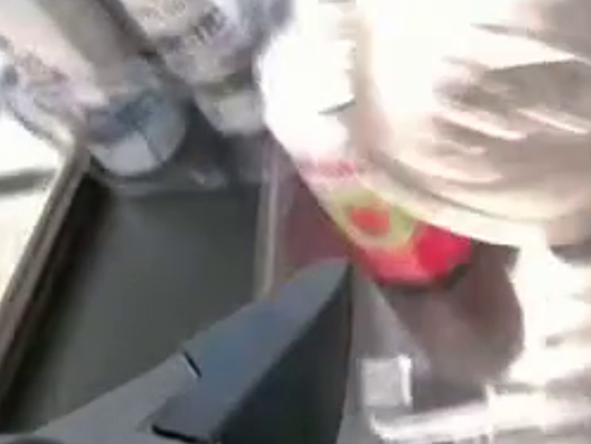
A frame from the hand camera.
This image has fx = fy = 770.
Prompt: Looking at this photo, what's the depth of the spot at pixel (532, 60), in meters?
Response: 0.114

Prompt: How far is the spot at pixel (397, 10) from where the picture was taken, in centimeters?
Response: 11.9

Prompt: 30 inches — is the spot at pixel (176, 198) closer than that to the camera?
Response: Yes

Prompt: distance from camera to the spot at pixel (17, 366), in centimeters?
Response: 45.2

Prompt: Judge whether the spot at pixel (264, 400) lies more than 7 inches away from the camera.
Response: No

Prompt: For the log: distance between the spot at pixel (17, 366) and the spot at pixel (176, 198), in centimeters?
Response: 12.4

